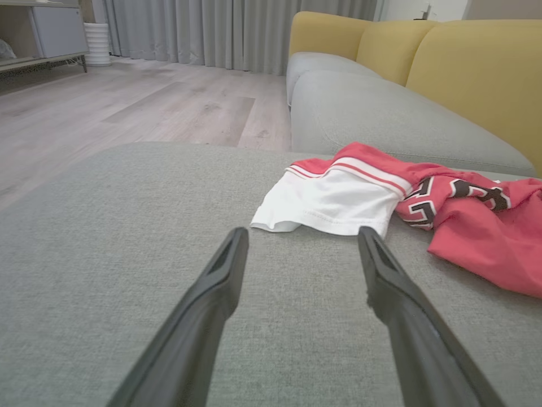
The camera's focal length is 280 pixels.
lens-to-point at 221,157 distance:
0.38 m.
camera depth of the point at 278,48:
3.28 m.
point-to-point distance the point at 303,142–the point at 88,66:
2.80 m.
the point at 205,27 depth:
3.20 m.
